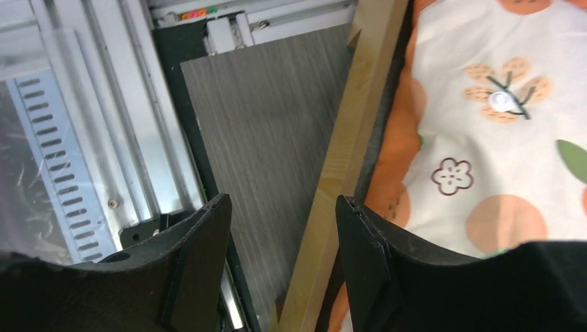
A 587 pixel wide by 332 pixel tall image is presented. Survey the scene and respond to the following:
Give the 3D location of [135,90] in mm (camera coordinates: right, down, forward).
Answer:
(-147, -70, 275)

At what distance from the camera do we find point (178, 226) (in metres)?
0.11

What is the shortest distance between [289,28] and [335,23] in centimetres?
4.8

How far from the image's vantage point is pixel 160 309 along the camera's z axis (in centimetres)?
6.1

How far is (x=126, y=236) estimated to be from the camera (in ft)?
0.89

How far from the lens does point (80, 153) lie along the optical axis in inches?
10.64

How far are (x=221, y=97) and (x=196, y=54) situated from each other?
54 mm

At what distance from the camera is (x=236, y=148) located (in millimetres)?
289

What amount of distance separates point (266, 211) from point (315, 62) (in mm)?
155

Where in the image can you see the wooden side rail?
[353,138]

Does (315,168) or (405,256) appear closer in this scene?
(405,256)

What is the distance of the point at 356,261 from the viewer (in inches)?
4.00

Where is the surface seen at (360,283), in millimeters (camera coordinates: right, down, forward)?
(22, 38, 97)

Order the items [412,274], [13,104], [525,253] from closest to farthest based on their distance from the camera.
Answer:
[525,253] → [412,274] → [13,104]

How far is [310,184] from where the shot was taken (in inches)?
11.77

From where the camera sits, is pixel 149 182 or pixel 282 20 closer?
pixel 149 182

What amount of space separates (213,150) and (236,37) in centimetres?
12.3

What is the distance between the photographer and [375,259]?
3.19 inches
